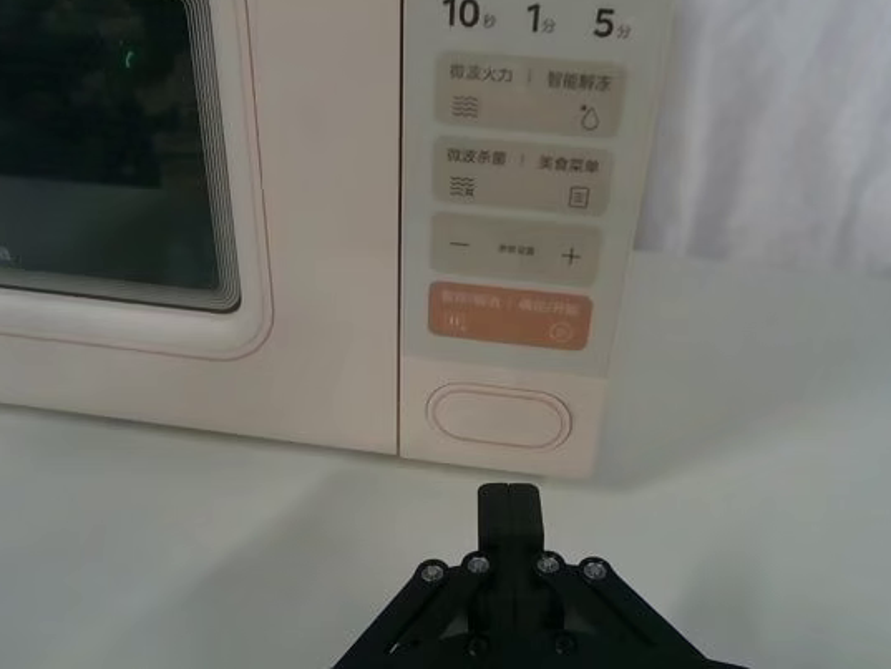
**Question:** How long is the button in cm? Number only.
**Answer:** 5.6

